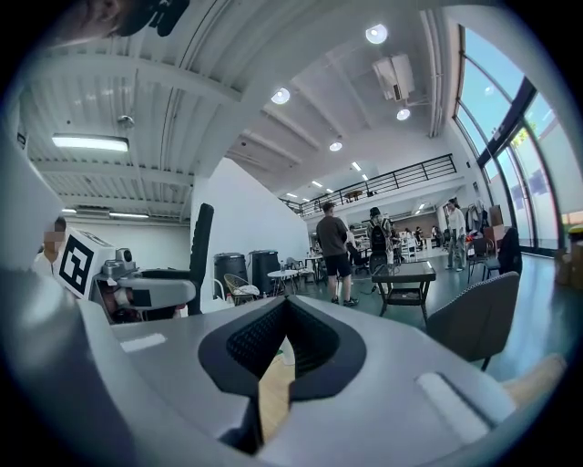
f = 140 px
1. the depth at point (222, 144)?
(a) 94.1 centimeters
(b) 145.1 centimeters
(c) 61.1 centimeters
(b)
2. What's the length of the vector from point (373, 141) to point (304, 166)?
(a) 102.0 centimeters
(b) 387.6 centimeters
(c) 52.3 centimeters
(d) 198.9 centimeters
(b)
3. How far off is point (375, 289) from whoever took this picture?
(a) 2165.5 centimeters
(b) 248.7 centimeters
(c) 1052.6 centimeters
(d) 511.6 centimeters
(b)
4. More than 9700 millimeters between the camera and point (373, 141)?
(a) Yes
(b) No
(b)
